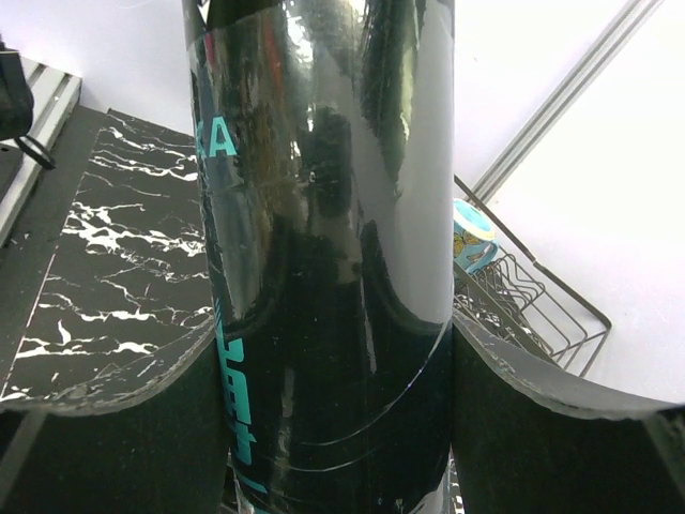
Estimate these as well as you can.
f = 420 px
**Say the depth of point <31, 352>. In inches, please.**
12.1in

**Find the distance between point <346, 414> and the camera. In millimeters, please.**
91mm

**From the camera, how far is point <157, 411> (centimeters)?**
8.1cm

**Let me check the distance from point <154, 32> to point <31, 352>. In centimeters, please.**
45.3cm

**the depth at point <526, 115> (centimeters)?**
77.5cm

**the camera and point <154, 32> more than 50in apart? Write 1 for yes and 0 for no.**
0

